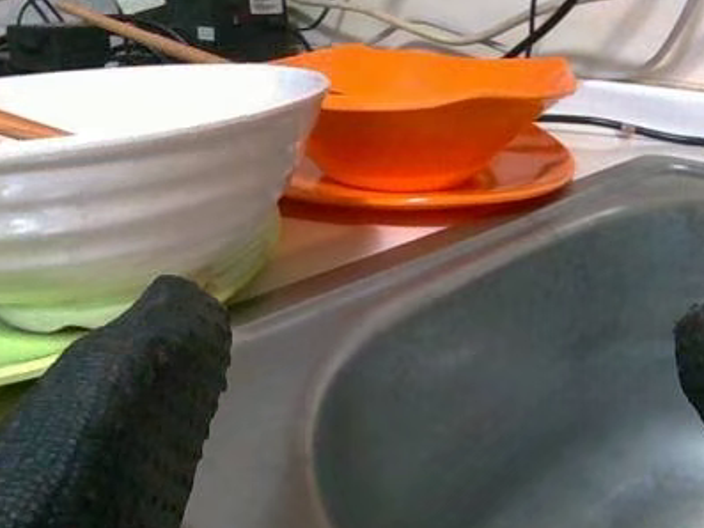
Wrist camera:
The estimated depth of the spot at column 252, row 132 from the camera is 18.9 cm.
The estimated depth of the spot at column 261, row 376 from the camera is 21.3 cm.
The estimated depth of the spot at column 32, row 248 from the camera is 18.2 cm.
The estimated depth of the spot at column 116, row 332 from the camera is 8.4 cm.
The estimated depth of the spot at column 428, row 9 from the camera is 65.1 cm.
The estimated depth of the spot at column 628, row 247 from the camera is 37.2 cm.
